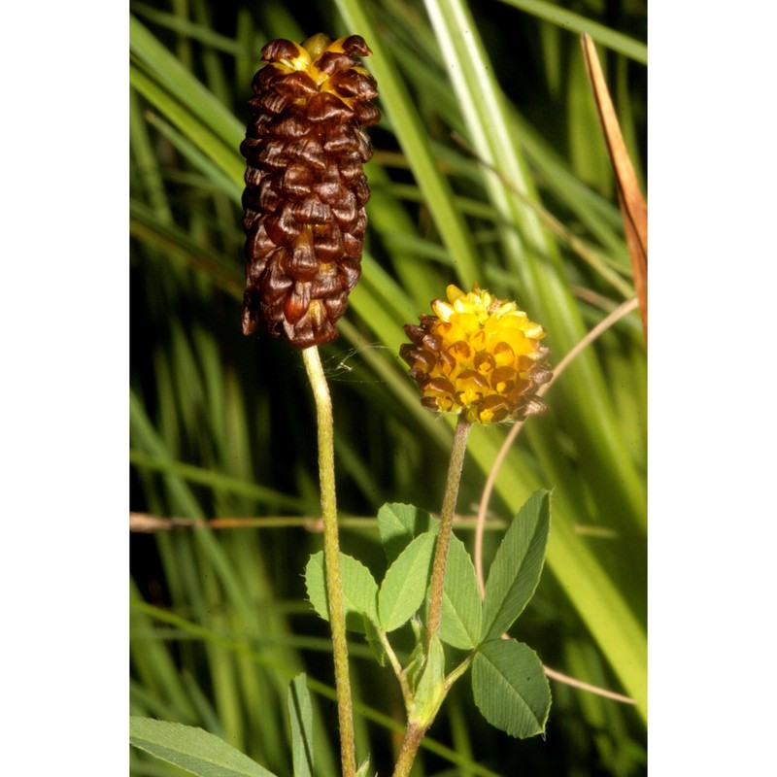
the elongated flower spike near x=307, y=185 width: 1cm.
sensor-to-elongated flower spike near x=307, y=185 distance: 14cm.
the elongated flower spike near x=307, y=185 to the thin stem near x=446, y=527 dist: 3cm.
